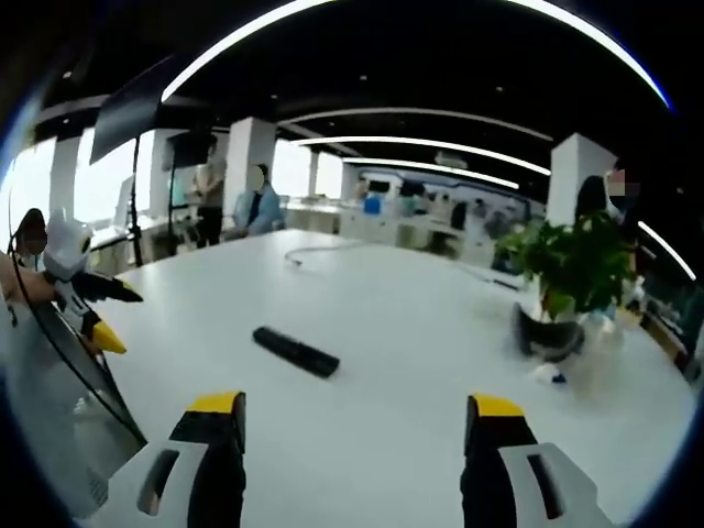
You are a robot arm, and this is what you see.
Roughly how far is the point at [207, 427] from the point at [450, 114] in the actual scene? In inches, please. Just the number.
151.9
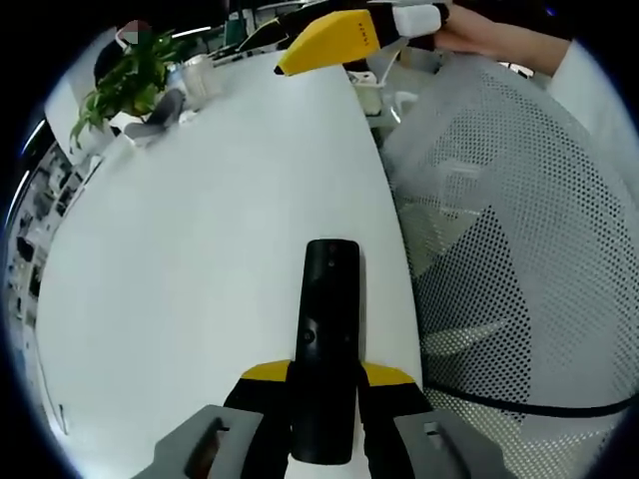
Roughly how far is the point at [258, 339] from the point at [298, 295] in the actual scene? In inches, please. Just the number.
1.7
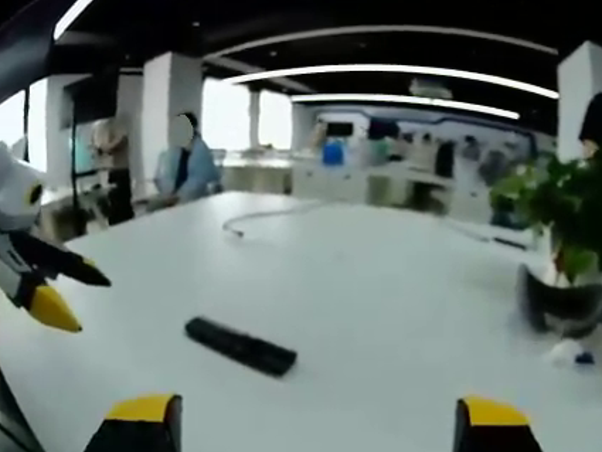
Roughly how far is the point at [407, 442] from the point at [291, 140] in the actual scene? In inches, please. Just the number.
213.6
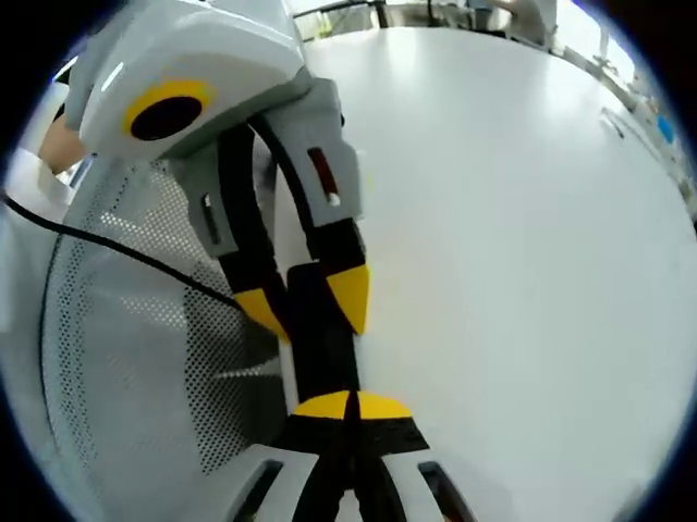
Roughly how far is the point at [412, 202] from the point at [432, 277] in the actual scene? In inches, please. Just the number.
2.2
